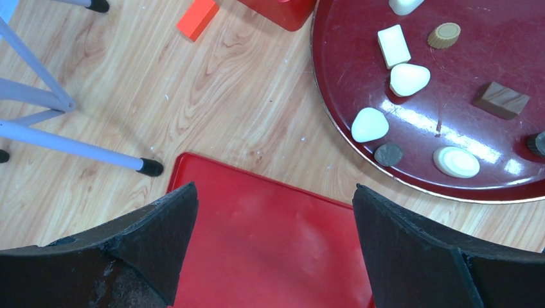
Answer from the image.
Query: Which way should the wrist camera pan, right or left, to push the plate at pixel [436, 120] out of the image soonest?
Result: left
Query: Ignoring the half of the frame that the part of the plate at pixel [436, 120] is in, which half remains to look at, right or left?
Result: left
